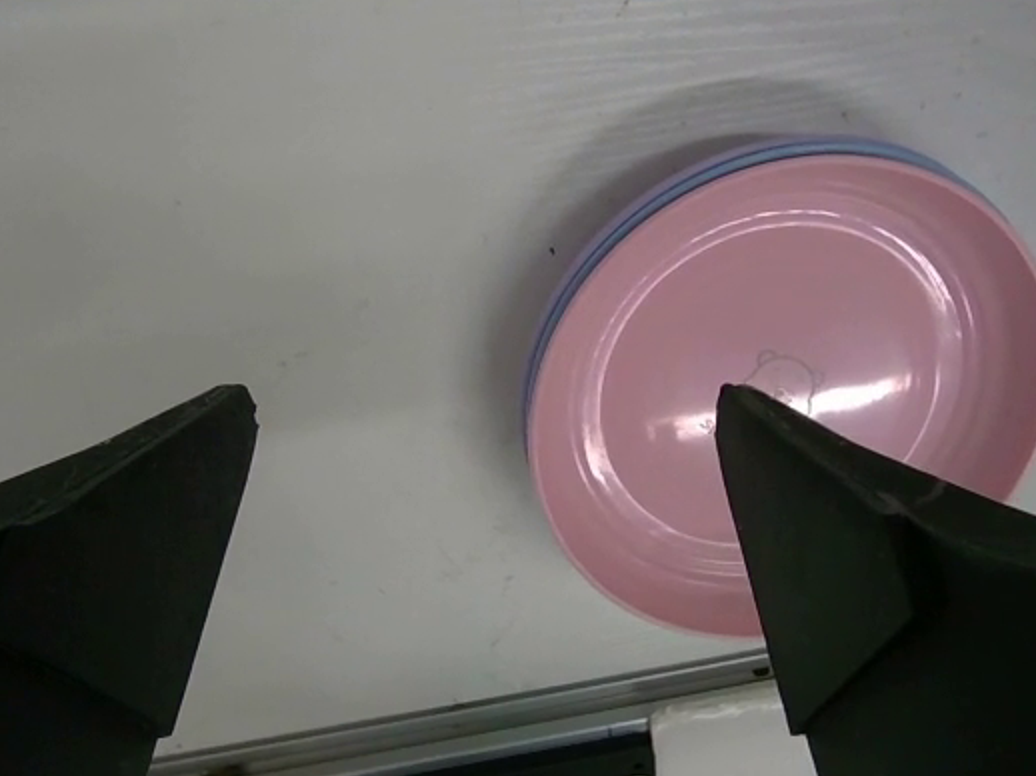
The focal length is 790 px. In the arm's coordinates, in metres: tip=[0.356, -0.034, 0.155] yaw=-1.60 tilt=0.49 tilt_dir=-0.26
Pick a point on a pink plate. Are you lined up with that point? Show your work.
Pink plate: pixel (857, 287)
Going straight down, the gripper lands at: (446, 204)
Offset right in the image: about 0.150 m
Offset up in the image: about -0.034 m
Image right, in the arm's axes = (cos(yaw), sin(yaw)) = (cos(-1.60), sin(-1.60)) = (-0.029, -1.000)
Image up, in the arm's axes = (-sin(yaw), cos(yaw)) = (1.000, -0.029)
Move = offset right * image right + offset up * image up = 0.150 * (-0.029, -1.000) + (-0.034) * (1.000, -0.029) = (-0.038, -0.149) m
Target = tip + move = (0.356, -0.034) + (-0.038, -0.149) = (0.318, -0.183) m
Length of the move = sqrt((-0.038)^2 + (-0.149)^2) = 0.154 m
Lined up (within 0.02 m)? 0.154 >= 0.02, so no
